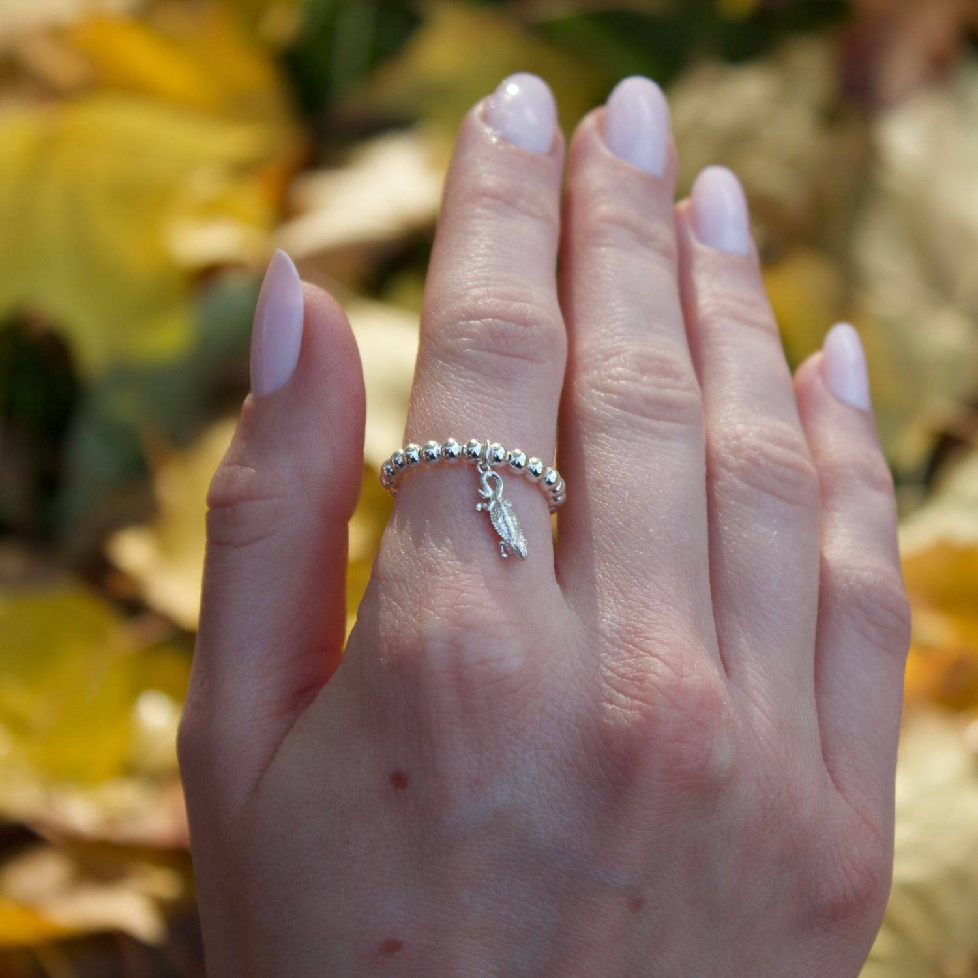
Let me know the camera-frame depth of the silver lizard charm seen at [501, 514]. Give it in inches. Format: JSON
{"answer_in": 8}
